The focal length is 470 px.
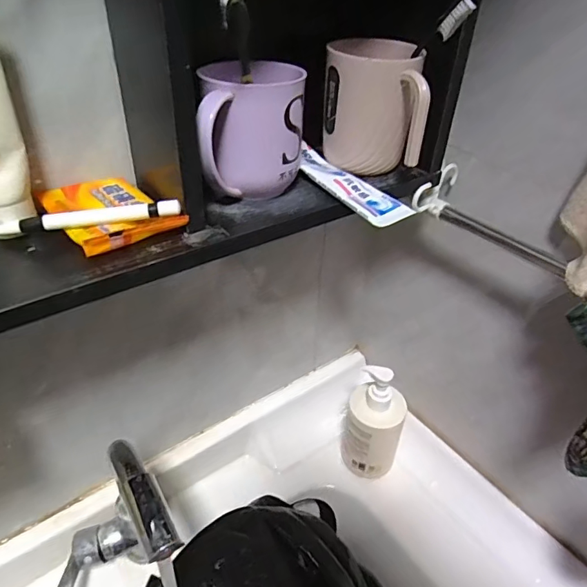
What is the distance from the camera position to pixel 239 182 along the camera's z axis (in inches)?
15.11

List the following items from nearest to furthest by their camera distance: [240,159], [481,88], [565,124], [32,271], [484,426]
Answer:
[32,271] < [240,159] < [565,124] < [481,88] < [484,426]

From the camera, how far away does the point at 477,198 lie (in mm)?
521

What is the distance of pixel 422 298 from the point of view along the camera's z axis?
63.8 centimetres

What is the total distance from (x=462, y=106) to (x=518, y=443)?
0.411 meters

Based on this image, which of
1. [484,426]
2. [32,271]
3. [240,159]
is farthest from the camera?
[484,426]

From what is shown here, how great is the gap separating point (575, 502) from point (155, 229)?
0.567 metres

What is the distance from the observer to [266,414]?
2.362ft

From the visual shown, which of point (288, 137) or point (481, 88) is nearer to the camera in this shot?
point (288, 137)

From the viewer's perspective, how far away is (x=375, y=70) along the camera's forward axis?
15.45 inches

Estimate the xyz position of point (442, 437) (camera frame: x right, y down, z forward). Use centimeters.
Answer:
(21.7, 20.9, 68.6)

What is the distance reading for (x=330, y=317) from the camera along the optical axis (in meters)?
0.710

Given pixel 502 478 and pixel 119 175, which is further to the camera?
pixel 502 478

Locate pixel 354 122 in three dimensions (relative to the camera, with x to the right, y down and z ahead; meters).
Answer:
(0.055, -0.154, 0.422)

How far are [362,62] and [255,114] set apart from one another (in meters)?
0.112

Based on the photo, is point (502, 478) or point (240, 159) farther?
point (502, 478)

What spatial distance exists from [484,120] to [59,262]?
0.422 metres

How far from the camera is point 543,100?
1.412ft

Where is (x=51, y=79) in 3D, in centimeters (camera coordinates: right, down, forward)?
(-17.3, -15.3, 33.7)

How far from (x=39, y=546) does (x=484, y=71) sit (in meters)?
0.718

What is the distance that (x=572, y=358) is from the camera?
0.493m

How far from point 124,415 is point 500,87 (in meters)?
0.548

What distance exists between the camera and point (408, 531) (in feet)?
2.064
